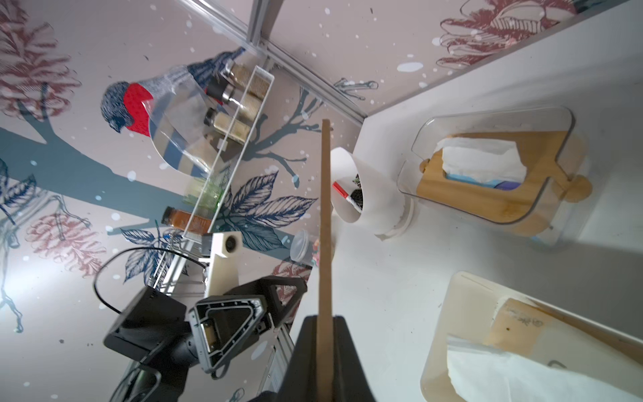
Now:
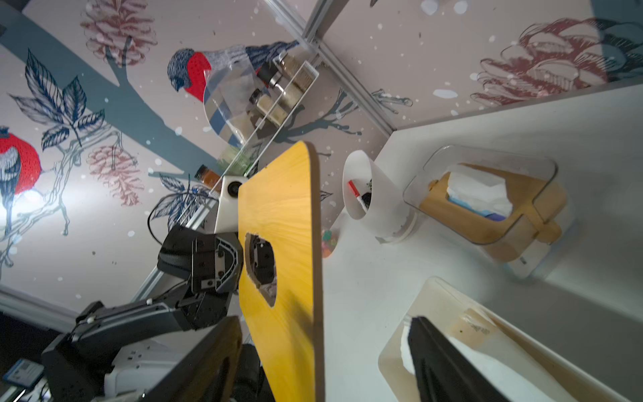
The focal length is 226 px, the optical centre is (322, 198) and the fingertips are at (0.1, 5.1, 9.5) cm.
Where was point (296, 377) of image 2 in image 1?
out of view
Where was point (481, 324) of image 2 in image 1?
[530, 315]
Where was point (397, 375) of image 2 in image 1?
[448, 399]
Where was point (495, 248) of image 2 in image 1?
[524, 223]
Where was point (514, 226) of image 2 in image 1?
[542, 193]
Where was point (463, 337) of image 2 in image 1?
[514, 337]
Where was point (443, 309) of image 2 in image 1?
[479, 305]
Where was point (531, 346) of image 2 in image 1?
[601, 332]
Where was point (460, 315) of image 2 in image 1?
[501, 309]
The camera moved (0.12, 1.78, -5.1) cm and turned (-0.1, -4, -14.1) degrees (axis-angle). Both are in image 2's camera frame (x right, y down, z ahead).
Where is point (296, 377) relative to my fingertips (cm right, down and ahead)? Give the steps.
In image 1: out of view, so can't triangulate
Estimated depth ≈ 9.1 cm
Right of the camera ≈ -1.1 cm
Down from the camera ≈ 6.7 cm
From the fingertips = (right, down, depth) - fingertips = (-1.1, 6.7, 9.1) - (0.1, 5.1, 9.5) = (-1.2, 1.6, -0.4) cm
Between the fingers? maybe
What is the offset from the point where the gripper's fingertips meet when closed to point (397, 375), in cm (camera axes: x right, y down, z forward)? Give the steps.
In image 1: (448, 399)
Lens distortion: small
With the camera's turn undone = (448, 399) rotated by (0.1, 4, 14.1) degrees = (414, 433)
Shift in y = 433 - 375 = 58 px
Pixels from centre = 433 - 198 = 235 px
Depth = (focal length * move down - pixels from centre * move ahead) / shift = (226 * 1.78 - 235 * (-5.1)) / 58 = (402.28 - (-1198.5)) / 58 = 1600.78 / 58 = 27.6 cm
Right of the camera ≈ 9.2 cm
Down from the camera ≈ 20.2 cm
From the fingertips = (right, down, depth) - fingertips = (9.2, 20.2, 27.6) - (0.1, 5.1, 9.5) = (9.1, 15.1, 18.1) cm
Between the fingers? no
